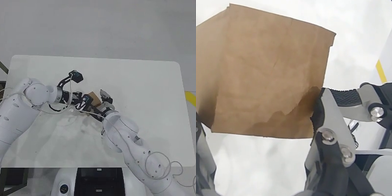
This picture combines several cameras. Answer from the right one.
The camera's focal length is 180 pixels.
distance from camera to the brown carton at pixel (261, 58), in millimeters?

106 mm

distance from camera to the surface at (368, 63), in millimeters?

450 mm

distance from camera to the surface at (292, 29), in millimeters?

113 mm

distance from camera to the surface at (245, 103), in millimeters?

104 mm

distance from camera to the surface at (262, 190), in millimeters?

253 mm

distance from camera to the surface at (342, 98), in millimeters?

161 mm

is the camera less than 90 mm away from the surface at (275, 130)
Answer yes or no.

no

